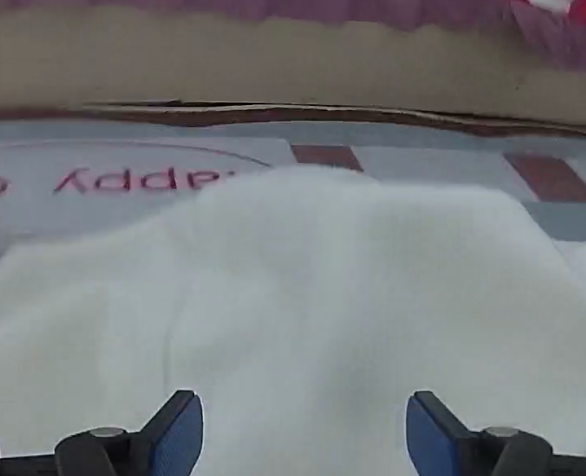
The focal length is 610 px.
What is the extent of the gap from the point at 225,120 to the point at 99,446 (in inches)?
16.83

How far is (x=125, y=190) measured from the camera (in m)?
0.42

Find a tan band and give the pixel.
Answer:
(129, 69)

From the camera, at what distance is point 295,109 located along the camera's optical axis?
51.2 centimetres

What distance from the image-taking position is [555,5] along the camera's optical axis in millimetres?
470

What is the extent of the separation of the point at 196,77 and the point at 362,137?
14.6cm

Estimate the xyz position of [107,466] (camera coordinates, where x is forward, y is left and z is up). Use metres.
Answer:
(0.089, 0.029, -0.035)

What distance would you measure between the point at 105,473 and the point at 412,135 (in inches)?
18.73

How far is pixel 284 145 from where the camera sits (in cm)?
48.5

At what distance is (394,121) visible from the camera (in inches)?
21.26

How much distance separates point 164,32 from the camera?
43.8 centimetres

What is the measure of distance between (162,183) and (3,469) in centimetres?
35.2

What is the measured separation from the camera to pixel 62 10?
1.308 ft

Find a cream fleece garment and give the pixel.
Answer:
[145, 314]

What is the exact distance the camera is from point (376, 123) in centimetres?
53.6

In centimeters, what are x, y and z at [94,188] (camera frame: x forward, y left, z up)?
(41.7, 13.9, 3.6)
